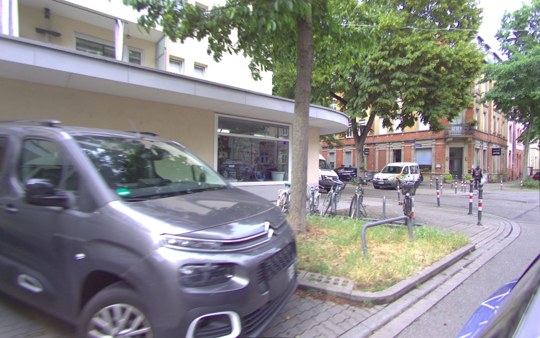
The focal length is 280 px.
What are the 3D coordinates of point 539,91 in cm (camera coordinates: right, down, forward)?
(1893, -497, 1937)

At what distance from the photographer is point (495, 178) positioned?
29.3 metres

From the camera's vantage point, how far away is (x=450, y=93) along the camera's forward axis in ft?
59.1

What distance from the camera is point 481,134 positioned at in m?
27.8

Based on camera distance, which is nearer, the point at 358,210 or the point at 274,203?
the point at 274,203

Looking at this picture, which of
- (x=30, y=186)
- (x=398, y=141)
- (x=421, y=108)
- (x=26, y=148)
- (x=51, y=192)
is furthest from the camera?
(x=398, y=141)

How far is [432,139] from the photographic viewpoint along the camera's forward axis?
27670mm

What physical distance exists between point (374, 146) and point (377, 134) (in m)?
1.49

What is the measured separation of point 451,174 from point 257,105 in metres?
25.3

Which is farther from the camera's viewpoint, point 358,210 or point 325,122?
point 325,122

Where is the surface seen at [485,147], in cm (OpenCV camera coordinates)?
(2226, -183, 2838)

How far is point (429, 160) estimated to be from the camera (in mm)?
28077

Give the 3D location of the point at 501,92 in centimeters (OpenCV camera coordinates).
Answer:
(1772, -532, 2108)

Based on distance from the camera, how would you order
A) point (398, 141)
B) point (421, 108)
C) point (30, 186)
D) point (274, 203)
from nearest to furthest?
1. point (30, 186)
2. point (274, 203)
3. point (421, 108)
4. point (398, 141)

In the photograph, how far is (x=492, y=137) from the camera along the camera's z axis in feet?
97.7

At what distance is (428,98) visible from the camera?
662 inches

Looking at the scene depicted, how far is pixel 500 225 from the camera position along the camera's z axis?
6.92 meters

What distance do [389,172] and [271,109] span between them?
1288cm

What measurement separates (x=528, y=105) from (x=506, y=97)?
4.72 m

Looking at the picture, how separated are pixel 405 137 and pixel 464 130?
17.3ft

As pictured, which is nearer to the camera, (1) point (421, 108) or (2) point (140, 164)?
(2) point (140, 164)

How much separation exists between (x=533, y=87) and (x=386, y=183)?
14092 mm

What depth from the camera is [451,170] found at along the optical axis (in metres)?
26.8
